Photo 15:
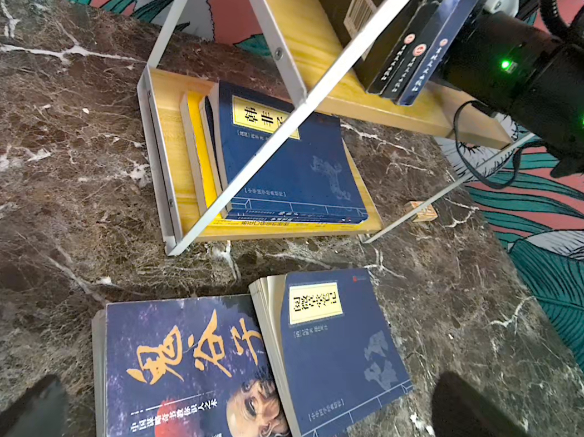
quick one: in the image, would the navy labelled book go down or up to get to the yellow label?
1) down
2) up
2
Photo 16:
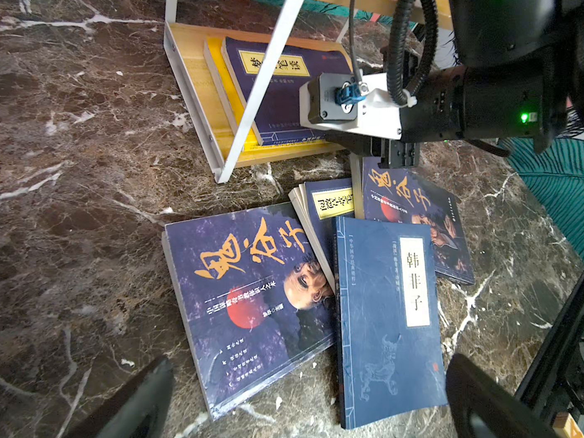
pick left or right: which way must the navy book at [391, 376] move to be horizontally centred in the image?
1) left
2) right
1
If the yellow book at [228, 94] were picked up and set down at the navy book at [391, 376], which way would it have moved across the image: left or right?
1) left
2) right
2
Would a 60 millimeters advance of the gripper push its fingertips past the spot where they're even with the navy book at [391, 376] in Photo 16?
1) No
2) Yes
1
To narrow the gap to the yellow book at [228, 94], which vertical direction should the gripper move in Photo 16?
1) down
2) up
2
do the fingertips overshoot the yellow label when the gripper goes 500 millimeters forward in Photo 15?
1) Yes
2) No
1
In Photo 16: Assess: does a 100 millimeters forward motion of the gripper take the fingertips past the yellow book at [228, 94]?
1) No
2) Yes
1
